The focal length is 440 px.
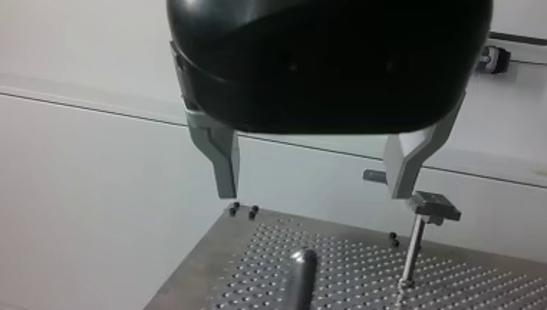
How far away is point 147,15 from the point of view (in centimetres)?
134.9

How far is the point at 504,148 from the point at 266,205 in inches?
28.39

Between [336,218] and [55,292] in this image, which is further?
[55,292]

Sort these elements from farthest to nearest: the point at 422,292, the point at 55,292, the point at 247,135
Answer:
1. the point at 55,292
2. the point at 247,135
3. the point at 422,292

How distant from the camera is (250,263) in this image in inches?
19.59

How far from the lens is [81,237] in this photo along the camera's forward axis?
1267 millimetres

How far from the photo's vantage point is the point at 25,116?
1214mm

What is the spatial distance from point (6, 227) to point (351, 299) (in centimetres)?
121.3

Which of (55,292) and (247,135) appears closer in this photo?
(247,135)

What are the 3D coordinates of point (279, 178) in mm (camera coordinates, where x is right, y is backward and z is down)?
(15, -1130, 62)

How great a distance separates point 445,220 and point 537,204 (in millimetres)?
215

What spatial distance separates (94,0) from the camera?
1.366 m

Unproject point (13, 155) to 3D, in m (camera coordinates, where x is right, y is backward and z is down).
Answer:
(-0.730, -1.245, 0.003)

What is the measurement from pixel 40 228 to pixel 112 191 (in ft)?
0.864

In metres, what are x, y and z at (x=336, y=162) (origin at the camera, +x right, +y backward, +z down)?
(0.160, -1.099, 0.020)

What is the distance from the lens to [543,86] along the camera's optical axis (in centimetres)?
122.3

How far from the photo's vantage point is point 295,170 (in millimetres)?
1119

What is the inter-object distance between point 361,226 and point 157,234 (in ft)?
1.853

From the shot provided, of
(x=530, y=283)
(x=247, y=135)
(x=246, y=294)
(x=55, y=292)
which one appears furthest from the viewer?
(x=55, y=292)

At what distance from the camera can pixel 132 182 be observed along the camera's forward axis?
120.6cm

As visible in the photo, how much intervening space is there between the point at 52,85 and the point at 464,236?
1263mm

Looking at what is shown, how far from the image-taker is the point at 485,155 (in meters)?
1.239

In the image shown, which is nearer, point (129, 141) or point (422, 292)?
point (422, 292)
